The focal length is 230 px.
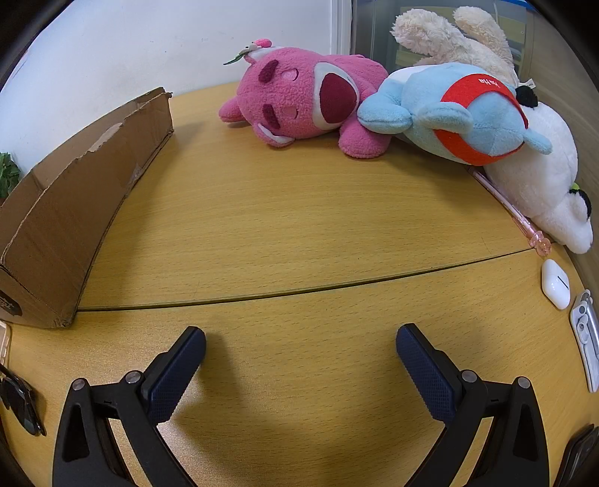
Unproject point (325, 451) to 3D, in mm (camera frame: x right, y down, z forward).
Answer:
(12, 90, 81)

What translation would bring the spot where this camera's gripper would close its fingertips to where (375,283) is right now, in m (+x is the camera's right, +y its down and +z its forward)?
(0.045, -0.023, 0.007)

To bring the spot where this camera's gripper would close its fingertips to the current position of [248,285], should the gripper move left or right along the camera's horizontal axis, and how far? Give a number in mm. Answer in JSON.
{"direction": "left", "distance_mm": 32}

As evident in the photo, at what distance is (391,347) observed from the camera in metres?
0.112

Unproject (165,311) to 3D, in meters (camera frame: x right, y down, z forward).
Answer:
(-0.084, 0.031, 0.124)

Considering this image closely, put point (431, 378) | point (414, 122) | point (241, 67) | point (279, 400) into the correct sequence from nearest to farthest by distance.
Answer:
point (431, 378)
point (279, 400)
point (414, 122)
point (241, 67)

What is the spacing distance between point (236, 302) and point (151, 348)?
0.062 meters

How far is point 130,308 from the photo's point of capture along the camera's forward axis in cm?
12.5

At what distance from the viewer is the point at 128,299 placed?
128 mm

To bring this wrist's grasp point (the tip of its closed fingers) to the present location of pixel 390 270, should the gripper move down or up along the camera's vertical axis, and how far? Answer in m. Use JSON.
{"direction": "up", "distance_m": 0.030}

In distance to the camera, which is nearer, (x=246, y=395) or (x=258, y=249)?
(x=246, y=395)

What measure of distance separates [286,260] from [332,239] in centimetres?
3.5

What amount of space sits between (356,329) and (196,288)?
0.098 metres

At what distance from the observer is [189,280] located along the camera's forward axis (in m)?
0.137

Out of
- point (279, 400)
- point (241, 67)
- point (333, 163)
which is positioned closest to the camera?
point (279, 400)

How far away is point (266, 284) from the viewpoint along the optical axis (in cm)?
13.6

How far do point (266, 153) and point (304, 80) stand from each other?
0.294ft

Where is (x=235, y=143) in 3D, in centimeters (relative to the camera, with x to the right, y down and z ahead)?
(-7.9, -14.2, 24.8)

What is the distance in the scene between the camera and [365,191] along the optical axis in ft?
0.611

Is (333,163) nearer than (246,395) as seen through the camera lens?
No

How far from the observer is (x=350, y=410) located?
93 millimetres

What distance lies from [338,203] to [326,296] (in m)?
0.080

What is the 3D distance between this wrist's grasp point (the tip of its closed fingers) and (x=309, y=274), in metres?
0.031

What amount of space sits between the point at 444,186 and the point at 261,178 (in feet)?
0.608

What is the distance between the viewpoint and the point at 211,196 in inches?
7.32

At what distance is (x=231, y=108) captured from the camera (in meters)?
0.246
